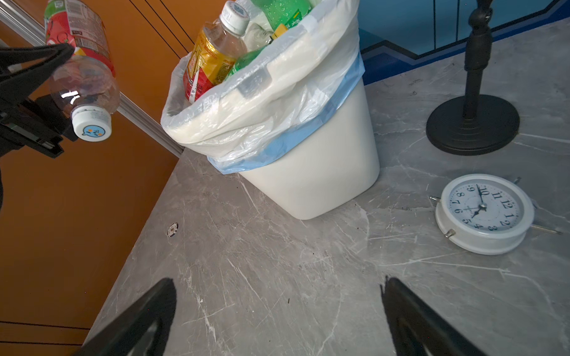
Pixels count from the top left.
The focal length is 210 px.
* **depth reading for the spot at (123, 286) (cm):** 61
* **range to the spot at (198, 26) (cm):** 51
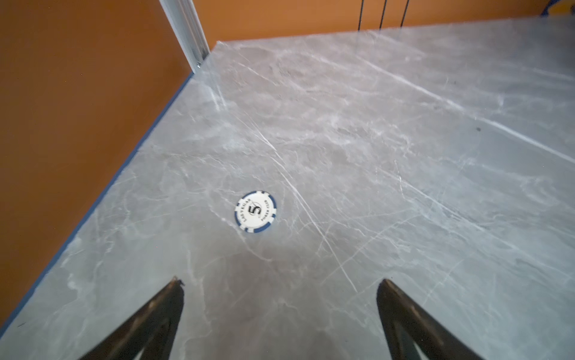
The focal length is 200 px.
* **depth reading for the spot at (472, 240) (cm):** 15
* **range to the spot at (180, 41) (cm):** 42
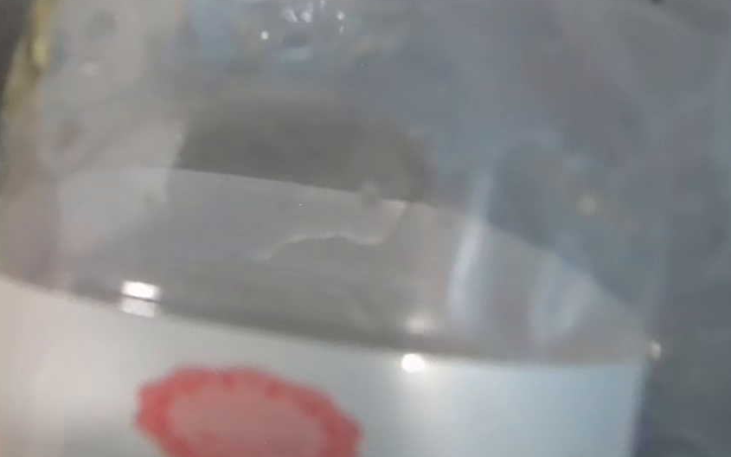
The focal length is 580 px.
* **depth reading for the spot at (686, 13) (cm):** 9
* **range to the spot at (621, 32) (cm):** 9
